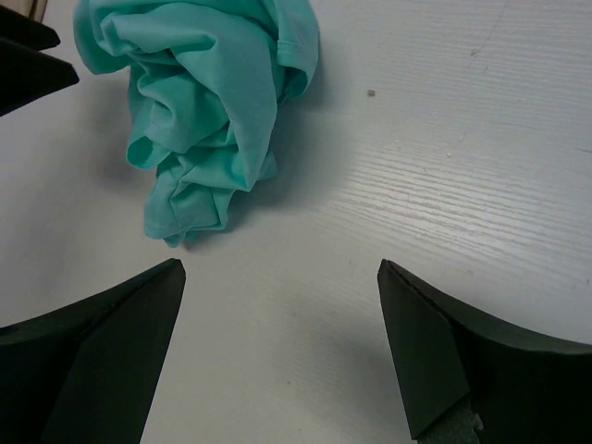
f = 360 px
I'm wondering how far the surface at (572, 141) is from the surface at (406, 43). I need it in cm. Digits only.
12.9
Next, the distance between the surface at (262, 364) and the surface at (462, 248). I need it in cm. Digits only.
17.7
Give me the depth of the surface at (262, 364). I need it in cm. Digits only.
29.2
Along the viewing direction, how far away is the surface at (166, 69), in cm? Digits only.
23.9
